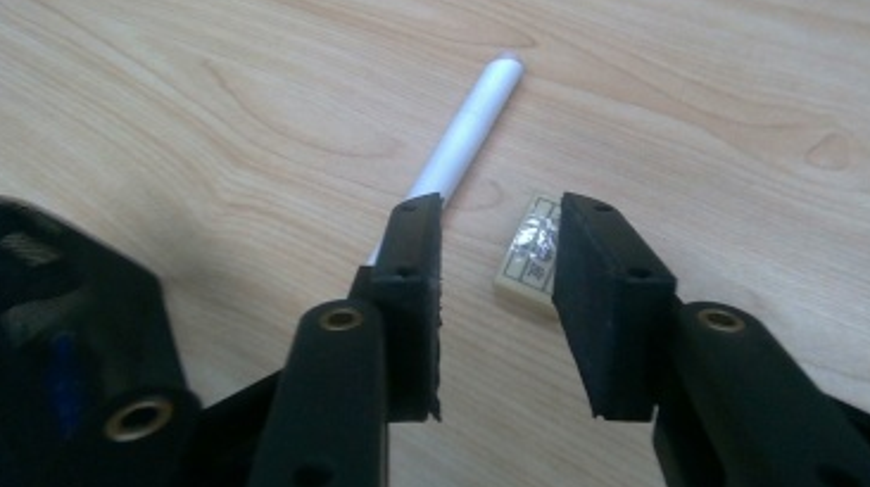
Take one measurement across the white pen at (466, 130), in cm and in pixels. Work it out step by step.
Physical span ~ 1.4 cm
Endpoints: (451, 121), (485, 142)
Span in pixels = sqrt((485 - 451)**2 + (142 - 121)**2) = 40 px
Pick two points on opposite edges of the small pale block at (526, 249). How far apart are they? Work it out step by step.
Physical span ~ 2.9 cm
Endpoints: (523, 296), (531, 203)
Span in pixels = sqrt((531 - 523)**2 + (296 - 203)**2) = 93 px
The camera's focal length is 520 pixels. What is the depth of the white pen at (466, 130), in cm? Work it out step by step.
Distance = focal length * physical span / span in pixels = 520 * 1.4 / 40 = 18.2 cm
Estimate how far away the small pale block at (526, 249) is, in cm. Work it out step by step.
Distance = focal length * physical span / span in pixels = 520 * 2.9 / 93 = 16.2 cm
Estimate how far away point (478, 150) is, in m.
0.182
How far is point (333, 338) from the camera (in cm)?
6.8
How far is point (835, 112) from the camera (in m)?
0.171
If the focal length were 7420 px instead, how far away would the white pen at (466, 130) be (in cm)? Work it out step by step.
Distance = focal length * physical span / span in pixels = 7420 * 1.4 / 40 = 259.7 cm
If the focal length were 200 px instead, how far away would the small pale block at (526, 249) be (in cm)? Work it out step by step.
Distance = focal length * physical span / span in pixels = 200 * 2.9 / 93 = 6.2 cm
